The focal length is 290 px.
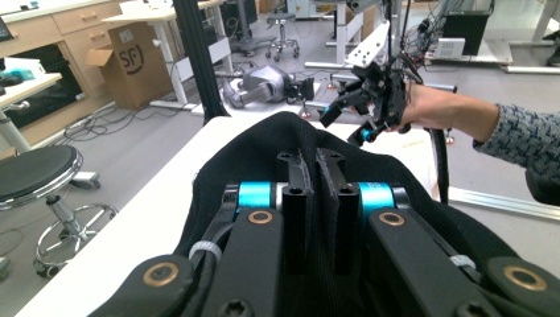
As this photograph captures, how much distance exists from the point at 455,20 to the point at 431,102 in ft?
9.112

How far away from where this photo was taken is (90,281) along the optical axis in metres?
0.434

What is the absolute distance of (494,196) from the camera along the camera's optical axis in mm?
1422

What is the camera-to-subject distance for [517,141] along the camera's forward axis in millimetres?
394

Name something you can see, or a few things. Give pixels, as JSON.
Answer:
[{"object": "fabric", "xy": [278, 132]}, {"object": "hat", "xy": [254, 157]}]

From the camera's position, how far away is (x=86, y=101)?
254.1cm

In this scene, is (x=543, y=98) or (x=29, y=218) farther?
(x=543, y=98)

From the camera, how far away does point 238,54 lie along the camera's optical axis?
360.0 cm

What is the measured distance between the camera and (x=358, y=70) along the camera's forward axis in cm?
40.7

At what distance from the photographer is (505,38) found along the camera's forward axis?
3.068 m

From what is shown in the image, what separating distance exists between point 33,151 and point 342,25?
250.0 cm

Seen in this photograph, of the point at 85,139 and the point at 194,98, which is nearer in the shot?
the point at 85,139

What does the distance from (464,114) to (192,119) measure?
2.098 m

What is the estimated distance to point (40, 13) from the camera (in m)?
2.166

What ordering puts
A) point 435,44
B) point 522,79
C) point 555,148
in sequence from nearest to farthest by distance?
1. point 555,148
2. point 522,79
3. point 435,44

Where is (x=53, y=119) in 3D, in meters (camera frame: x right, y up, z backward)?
(-1.858, 0.318, -2.329)

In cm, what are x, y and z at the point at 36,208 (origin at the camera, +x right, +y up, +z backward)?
(-135.0, -27.5, -157.4)

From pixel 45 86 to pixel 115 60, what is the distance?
1.089 m
